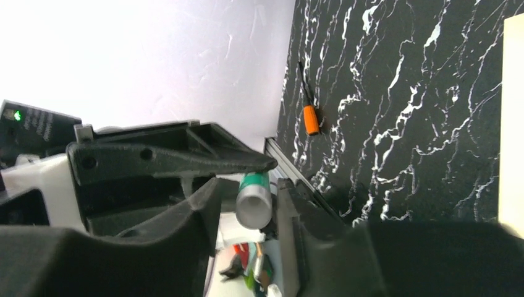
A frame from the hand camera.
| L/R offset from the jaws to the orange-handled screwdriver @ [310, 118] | 115 mm right |
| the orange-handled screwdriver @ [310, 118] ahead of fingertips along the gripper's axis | 338 mm |
